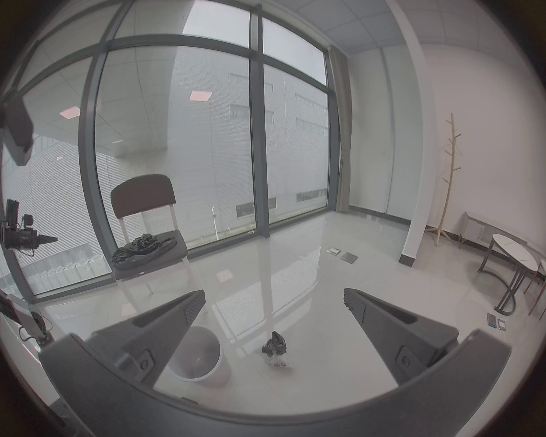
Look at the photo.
Is the distance from the camera to the spot at (301, 84) greater than the distance to the spot at (183, 256)? Return a boolean. true
Is the spot at (239, 180) at a shallower depth than the spot at (172, 193)? Return a boolean. false
Compute the depth of the spot at (246, 277) in camera coordinates. Reply in plain English. The spot at (246, 277) appears at a camera distance of 3.5 feet.
Compare the depth of the spot at (321, 143) and the spot at (351, 238); which is closer to the camera? Reply in plain English. Of the spot at (351, 238) and the spot at (321, 143), the one nearer the lens is the spot at (351, 238).
How far apart are the spot at (183, 256) and the spot at (351, 238) in real space, point to point? Reply in plain English. The spot at (183, 256) and the spot at (351, 238) are 5.3 feet apart.
